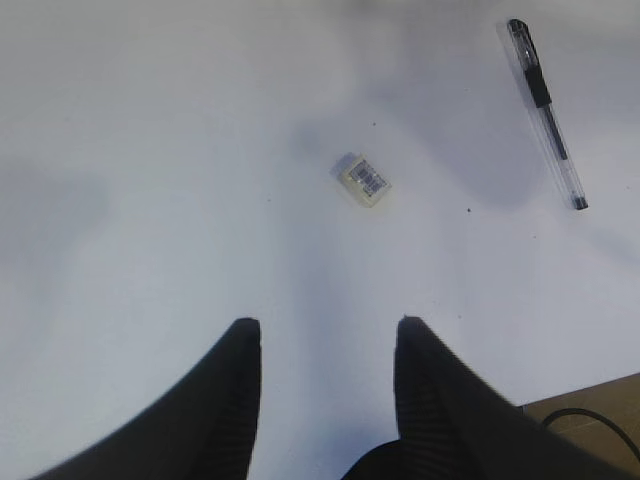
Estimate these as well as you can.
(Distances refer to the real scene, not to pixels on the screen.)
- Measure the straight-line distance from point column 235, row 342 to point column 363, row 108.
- 28 centimeters
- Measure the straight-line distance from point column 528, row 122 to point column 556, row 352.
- 17 centimeters
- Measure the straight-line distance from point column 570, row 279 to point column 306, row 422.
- 22 centimeters
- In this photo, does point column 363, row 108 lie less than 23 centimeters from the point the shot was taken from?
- No
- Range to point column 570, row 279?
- 37 centimeters
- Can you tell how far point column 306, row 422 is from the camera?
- 33 centimeters
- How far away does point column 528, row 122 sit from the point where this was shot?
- 37 centimeters
